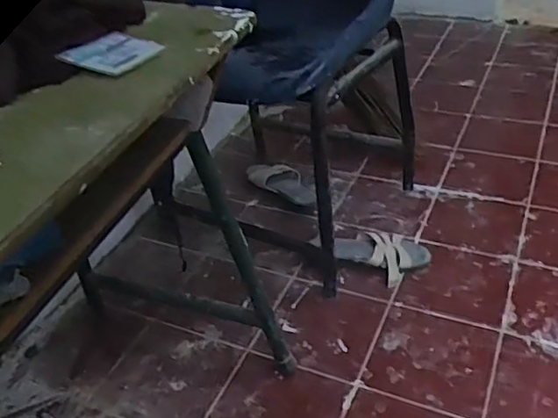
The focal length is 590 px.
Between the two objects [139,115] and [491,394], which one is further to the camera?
[491,394]

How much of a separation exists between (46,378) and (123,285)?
8.79 inches

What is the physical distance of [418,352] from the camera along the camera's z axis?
104.4 centimetres

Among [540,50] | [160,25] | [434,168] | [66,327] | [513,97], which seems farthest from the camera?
[540,50]

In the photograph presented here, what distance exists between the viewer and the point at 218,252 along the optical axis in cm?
132.1

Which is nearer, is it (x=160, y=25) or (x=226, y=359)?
(x=160, y=25)

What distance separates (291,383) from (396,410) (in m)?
0.178

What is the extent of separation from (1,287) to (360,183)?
110.3cm

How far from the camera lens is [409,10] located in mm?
2617

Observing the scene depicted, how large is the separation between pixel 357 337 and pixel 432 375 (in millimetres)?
150

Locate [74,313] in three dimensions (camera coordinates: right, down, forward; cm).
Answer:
(-41.9, 21.3, 121.3)

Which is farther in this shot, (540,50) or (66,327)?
(540,50)

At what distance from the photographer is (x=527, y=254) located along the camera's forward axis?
1227mm

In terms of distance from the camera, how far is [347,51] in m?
0.964

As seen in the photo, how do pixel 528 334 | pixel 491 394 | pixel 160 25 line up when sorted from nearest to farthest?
pixel 160 25, pixel 491 394, pixel 528 334

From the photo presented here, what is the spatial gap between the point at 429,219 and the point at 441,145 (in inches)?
13.60

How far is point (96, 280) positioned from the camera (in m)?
1.104

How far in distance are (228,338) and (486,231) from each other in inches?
24.23

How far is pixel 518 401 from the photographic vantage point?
37.09 inches

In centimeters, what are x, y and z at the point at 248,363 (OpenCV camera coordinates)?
(-5.4, 27.5, 105.3)

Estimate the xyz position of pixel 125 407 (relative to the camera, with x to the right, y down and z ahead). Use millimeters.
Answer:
(-259, 335, 1000)

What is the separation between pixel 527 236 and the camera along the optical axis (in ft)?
4.180

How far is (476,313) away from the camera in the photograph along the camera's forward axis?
110.7 centimetres
